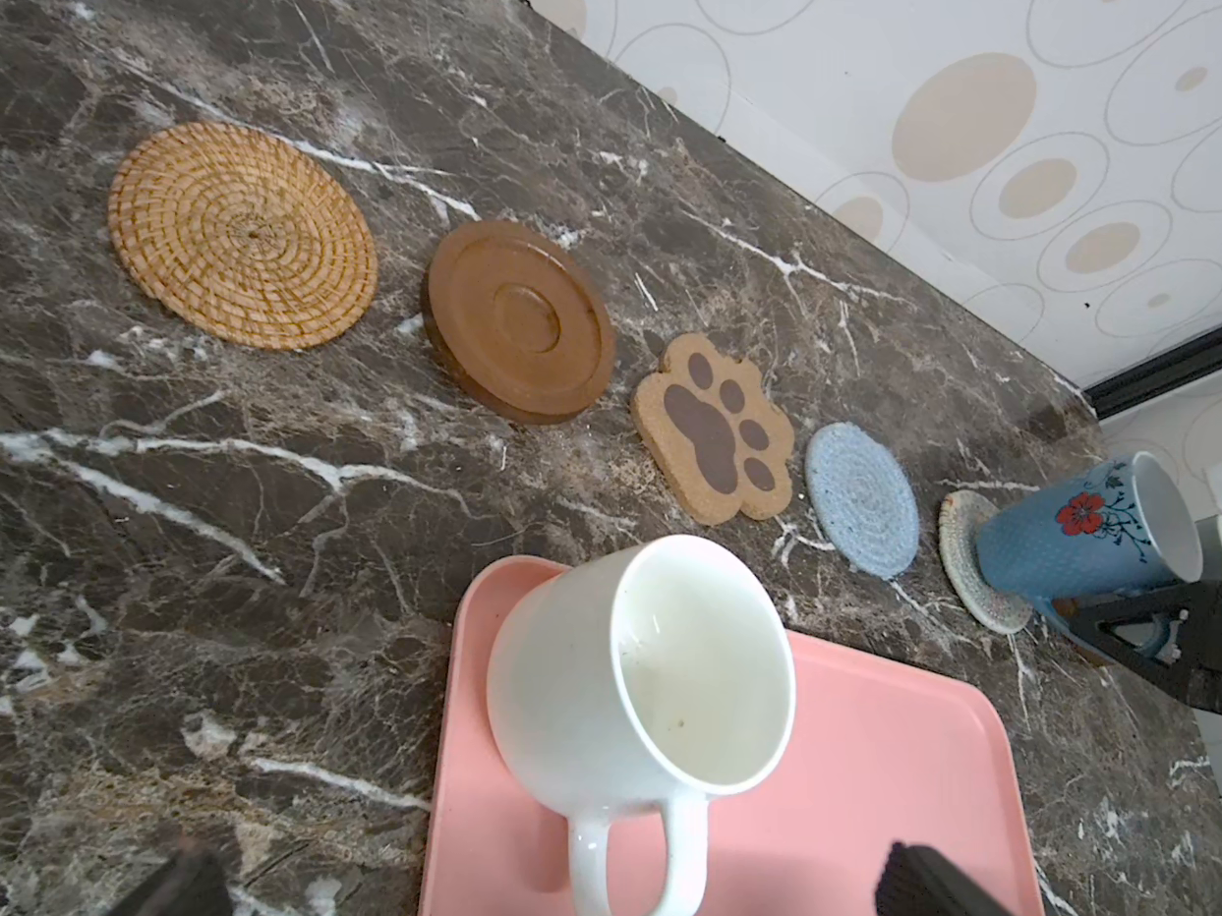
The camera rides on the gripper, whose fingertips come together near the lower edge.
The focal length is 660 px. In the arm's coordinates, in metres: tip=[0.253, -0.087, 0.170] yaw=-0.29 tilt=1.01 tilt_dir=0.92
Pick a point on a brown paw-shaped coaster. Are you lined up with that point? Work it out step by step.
Brown paw-shaped coaster: pixel (716, 433)
Going straight down, the gripper lands at: (304, 875)
Gap right in the picture ≈ 0.201 m
Gap up in the picture ≈ 0.216 m
Picture right, in the arm's axes = (cos(yaw), sin(yaw)) = (cos(-0.29), sin(-0.29)) = (0.958, -0.286)
Picture up, in the arm's axes = (-sin(yaw), cos(yaw)) = (0.286, 0.958)
Move = gap right × picture right + gap up × picture up = 0.201 × (0.958, -0.286) + 0.216 × (0.286, 0.958) = (0.254, 0.149) m
Goal = tip + move = (0.253, -0.087) + (0.254, 0.149) = (0.507, 0.062) m
Distance to move = √(0.254² + 0.149²) = 0.294 m
Lined up (within 0.02 m)? 0.294 ≥ 0.02, so no
